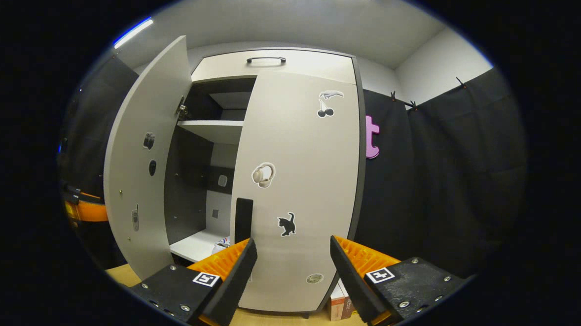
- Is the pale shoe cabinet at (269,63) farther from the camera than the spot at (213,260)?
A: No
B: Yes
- B
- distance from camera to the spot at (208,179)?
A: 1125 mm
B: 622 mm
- B
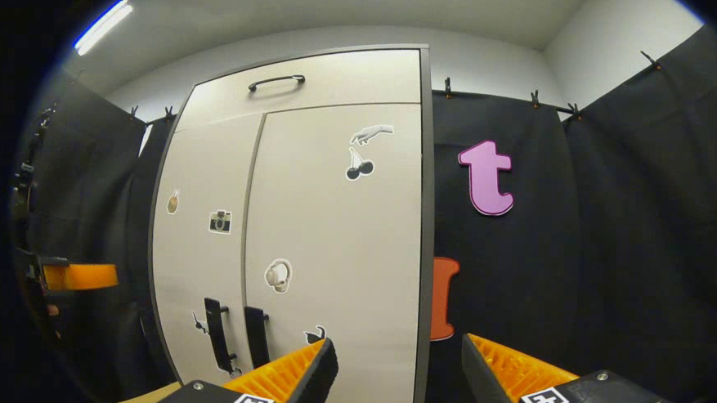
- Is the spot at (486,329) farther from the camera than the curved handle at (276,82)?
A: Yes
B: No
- A
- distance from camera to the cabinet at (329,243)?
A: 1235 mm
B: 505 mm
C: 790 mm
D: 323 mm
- D
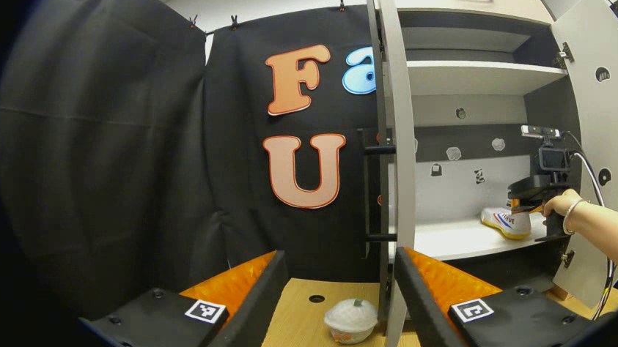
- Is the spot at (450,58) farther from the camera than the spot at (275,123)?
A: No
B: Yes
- A
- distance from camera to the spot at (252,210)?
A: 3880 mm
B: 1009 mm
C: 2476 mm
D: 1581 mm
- B
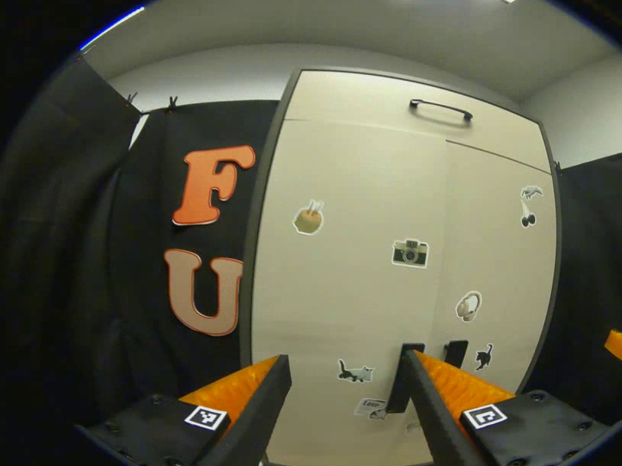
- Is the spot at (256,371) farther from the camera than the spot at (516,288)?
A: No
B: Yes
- A
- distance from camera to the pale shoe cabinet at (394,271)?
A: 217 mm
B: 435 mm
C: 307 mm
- C
